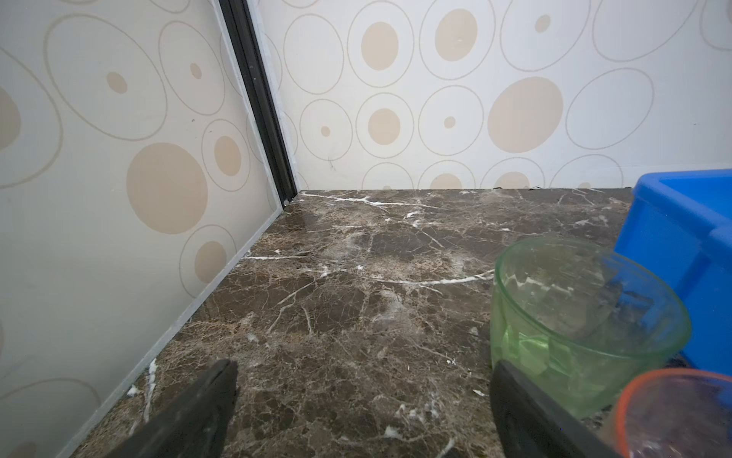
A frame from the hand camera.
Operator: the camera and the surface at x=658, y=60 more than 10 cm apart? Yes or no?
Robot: yes
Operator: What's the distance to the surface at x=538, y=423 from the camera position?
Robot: That's 6.9 cm.
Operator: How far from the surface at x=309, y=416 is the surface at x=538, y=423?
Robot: About 16.7 cm.
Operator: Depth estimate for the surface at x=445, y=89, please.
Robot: 40.9 cm.
